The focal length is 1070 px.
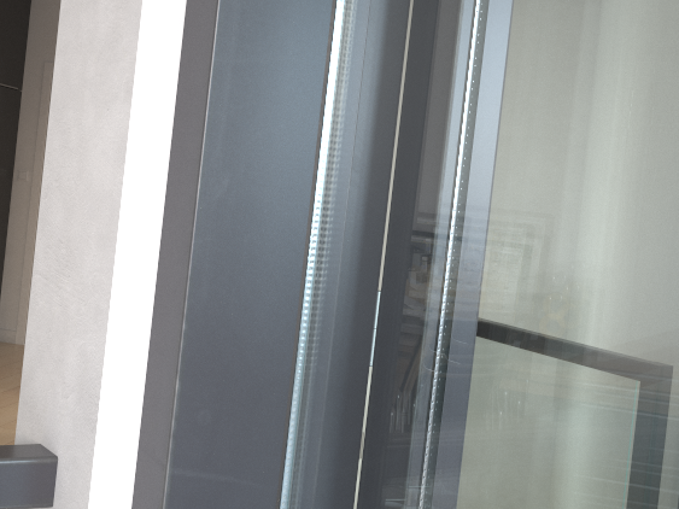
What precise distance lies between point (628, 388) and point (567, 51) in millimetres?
237

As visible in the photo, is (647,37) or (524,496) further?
(524,496)

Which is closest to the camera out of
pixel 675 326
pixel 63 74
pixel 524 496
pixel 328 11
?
pixel 675 326

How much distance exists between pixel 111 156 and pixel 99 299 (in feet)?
0.43

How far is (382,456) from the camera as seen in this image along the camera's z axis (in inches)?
35.4

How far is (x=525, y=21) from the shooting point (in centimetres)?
80

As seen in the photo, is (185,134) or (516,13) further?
(185,134)

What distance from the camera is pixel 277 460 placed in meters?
1.00

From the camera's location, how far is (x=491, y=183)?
2.68 ft

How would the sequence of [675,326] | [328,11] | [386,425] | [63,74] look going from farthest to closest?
[63,74] > [328,11] > [386,425] > [675,326]

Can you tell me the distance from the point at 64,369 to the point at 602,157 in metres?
0.56

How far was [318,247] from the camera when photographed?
99 centimetres

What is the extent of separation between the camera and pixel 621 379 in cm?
71

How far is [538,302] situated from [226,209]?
0.99 ft

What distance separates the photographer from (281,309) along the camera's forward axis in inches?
38.9

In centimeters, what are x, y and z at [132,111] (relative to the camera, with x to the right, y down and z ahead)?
(-18, -13, 94)

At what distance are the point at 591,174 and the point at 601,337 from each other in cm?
11

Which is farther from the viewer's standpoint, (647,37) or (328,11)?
(328,11)

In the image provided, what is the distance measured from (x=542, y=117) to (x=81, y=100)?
47 centimetres

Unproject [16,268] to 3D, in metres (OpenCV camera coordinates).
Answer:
(-2.43, 0.11, 7.90)

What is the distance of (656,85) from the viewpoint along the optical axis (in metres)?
0.70

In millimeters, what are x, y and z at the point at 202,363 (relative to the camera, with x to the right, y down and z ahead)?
(-122, 97, 943)

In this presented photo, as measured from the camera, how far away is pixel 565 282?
0.76 meters
